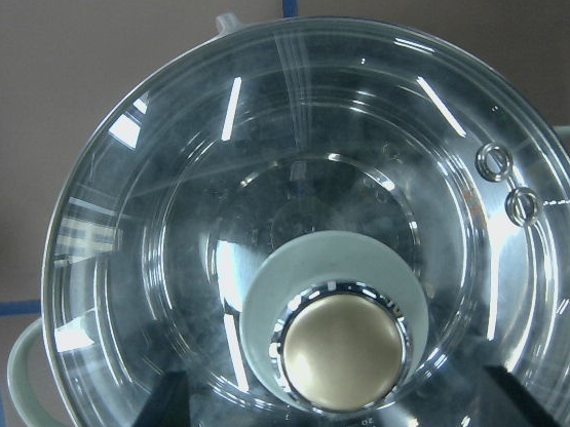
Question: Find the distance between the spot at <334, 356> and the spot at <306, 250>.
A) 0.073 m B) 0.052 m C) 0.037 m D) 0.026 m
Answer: C) 0.037 m

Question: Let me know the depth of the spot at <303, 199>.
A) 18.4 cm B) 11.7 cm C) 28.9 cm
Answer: C) 28.9 cm

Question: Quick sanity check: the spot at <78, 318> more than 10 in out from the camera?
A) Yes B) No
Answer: B) No

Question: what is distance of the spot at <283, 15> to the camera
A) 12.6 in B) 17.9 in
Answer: A) 12.6 in

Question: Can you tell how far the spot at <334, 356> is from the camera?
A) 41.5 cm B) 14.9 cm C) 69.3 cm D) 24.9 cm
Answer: B) 14.9 cm

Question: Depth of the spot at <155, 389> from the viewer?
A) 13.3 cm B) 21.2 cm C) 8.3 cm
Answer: A) 13.3 cm

